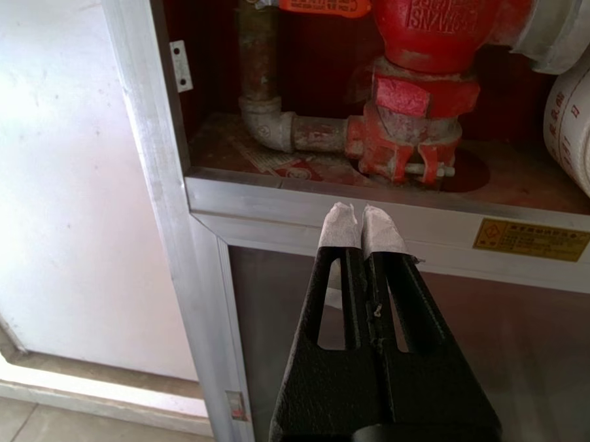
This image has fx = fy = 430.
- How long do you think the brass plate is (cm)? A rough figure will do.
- About 9 centimeters.
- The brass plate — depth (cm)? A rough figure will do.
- I'd estimate 37 centimeters.
